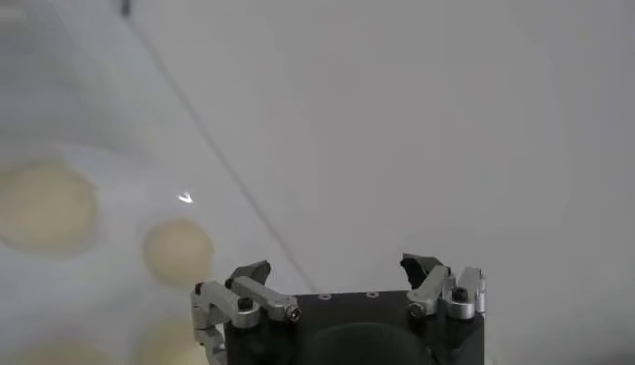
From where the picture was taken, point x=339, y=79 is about 0.524 m away.
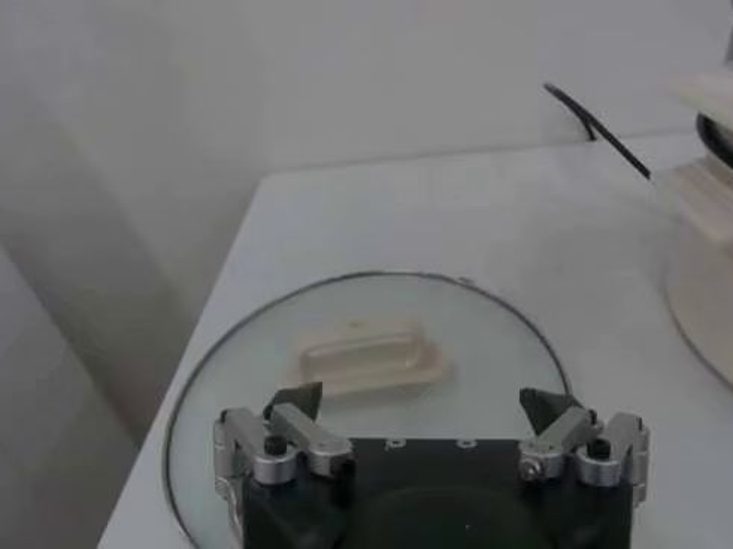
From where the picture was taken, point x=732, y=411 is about 0.307 m away.
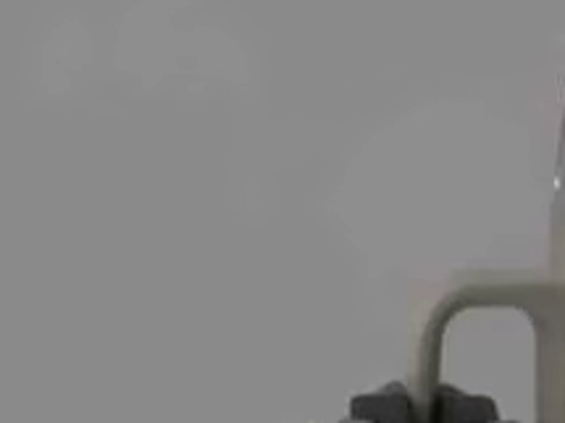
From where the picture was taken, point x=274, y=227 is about 0.560 m away.
